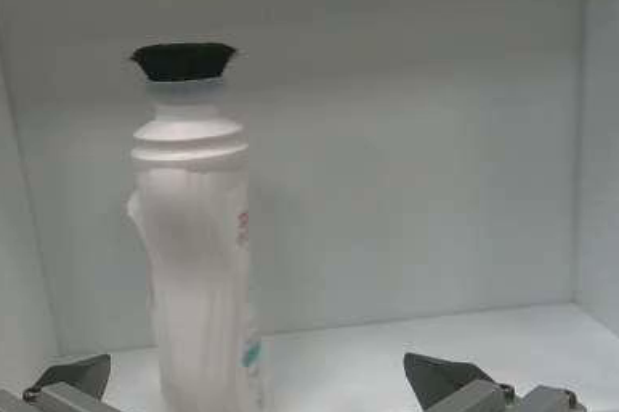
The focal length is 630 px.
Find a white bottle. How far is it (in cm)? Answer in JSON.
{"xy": [188, 204], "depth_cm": 20.5}
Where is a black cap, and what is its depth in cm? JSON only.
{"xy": [178, 61], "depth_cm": 20.0}
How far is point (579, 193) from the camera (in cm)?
30.5
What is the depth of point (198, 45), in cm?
20.2
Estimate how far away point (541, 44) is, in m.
0.289
